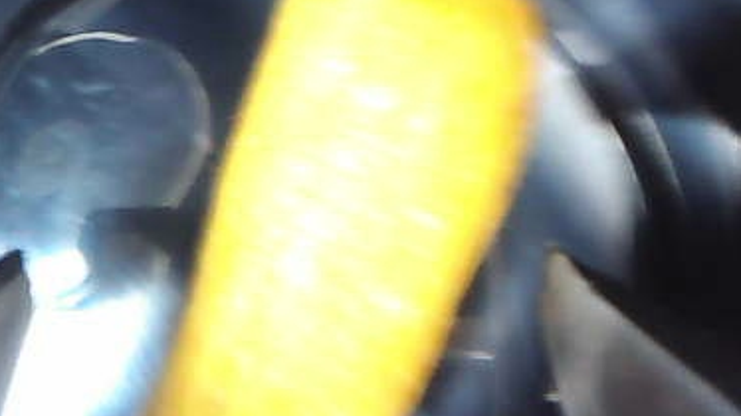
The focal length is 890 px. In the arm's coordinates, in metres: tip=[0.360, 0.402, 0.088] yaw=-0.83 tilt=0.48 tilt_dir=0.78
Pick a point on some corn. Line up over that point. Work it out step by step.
Corn: pixel (333, 242)
Spot straight below the gripper: (288, 272)
Error right in the picture: about 0.005 m
Error up in the picture: about 0.006 m
Picture right, in the arm's axes = (cos(yaw), sin(yaw)) = (cos(-0.83), sin(-0.83)) = (0.675, -0.738)
Picture up, in the arm's axes = (-sin(yaw), cos(yaw)) = (0.738, 0.675)
Move = error right * picture right + error up * picture up = 0.005 * (0.675, -0.738) + 0.006 * (0.738, 0.675) = (0.008, 0.000) m
Goal = tip + move = (0.360, 0.402) + (0.008, 0.000) = (0.368, 0.402) m
Length of the move = sqrt(0.008^2 + 0.000^2) = 0.008 m
Lined up before moving (within 0.02 m)? 0.008 < 0.02, so yes
